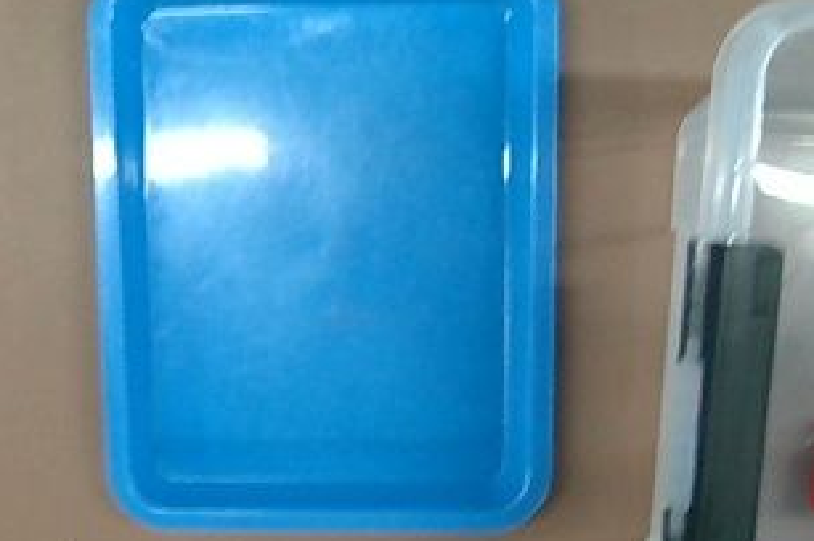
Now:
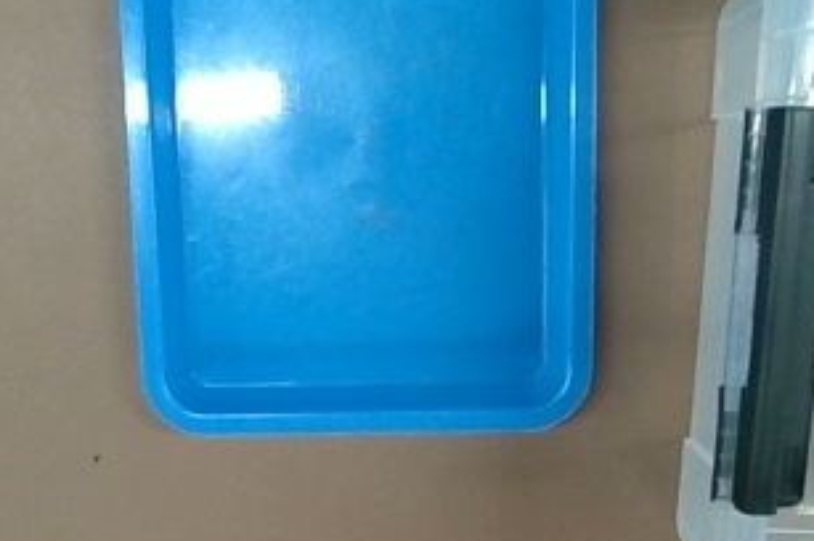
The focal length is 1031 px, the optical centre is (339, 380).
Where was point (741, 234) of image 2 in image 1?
[684, 362]
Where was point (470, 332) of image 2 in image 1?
[432, 432]
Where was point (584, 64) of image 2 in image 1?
[544, 177]
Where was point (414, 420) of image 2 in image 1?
[374, 519]
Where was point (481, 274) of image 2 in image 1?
[443, 376]
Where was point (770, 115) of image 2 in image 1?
[710, 249]
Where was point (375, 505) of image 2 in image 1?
out of view
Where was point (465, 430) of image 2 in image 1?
[424, 531]
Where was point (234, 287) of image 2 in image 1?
[200, 383]
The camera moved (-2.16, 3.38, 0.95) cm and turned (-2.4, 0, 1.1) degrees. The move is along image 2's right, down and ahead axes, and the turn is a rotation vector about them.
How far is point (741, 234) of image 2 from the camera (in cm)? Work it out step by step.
Same point in image 1: (684, 362)
Lens distortion: small
With the camera's turn undone = (684, 362) rotated by (2.4, 0, -1.1) degrees = (684, 312)
Disparity in y = 312 - 234 = 78 px
Pixels from centre = 312 - 380 = -68 px
Depth = (focal length · move down - pixels from centre · move ahead) / disparity = (1031 · 3.38 - (-68) · 0.95) / 78 = (3484.78 - (-64.6)) / 78 = 3549.38 / 78 = 45.5 cm
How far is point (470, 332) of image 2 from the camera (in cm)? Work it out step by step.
Same point in image 1: (432, 432)
Lens distortion: small
With the camera's turn undone = (432, 432) rotated by (2.4, 0, -1.1) degrees = (432, 387)
Disparity in y = 387 - 332 = 55 px
Pixels from centre = 387 - 380 = 7 px
Depth = (focal length · move down - pixels from centre · move ahead) / disparity = (1031 · 3.38 - 7 · 0.95) / 55 = (3484.78 - 6.65) / 55 = 3478.13 / 55 = 63.2 cm
